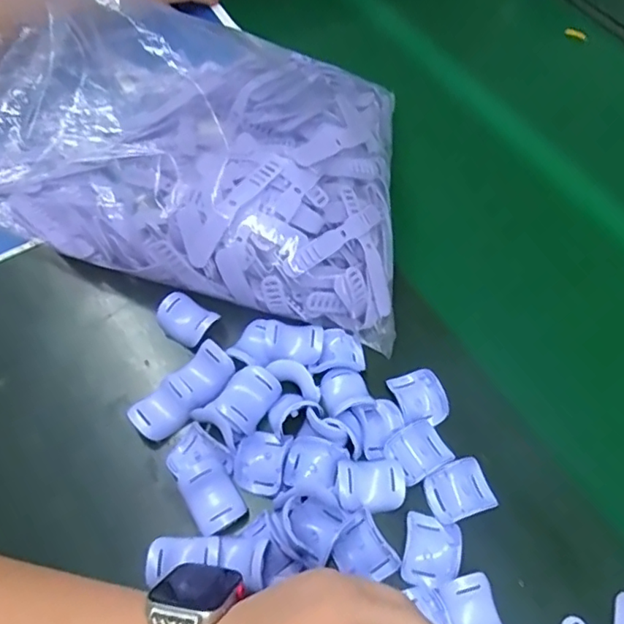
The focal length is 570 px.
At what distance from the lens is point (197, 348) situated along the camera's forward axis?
1.261 feet

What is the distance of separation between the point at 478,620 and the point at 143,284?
0.325 m

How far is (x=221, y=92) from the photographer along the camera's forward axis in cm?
48.2

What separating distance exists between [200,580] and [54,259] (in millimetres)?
274

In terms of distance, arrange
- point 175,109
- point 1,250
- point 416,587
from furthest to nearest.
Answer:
1. point 175,109
2. point 1,250
3. point 416,587

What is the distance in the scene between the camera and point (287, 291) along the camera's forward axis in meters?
0.379

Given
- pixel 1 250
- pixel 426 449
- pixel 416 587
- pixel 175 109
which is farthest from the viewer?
pixel 175 109

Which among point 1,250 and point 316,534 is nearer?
point 316,534

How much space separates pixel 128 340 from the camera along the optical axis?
396mm

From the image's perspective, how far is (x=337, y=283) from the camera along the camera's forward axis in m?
0.371

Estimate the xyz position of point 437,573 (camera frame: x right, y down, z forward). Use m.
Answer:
(0.070, 0.146, 0.315)

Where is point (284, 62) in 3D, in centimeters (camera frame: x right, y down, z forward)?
(-2.3, -21.2, 48.3)

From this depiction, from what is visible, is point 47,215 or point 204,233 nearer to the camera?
point 204,233

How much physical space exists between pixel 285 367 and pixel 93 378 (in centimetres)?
13.2

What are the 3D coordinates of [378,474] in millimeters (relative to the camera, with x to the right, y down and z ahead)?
(39, 97, 338)

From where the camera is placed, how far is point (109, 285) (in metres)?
0.444

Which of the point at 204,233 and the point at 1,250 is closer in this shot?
the point at 204,233

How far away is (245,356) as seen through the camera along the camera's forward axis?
1.209ft

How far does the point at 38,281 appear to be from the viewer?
1.404ft

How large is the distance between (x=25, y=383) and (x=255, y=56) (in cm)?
32.5

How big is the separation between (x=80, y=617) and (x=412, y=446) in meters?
0.198

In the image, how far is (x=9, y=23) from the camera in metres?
0.469

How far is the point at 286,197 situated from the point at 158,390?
0.491 feet
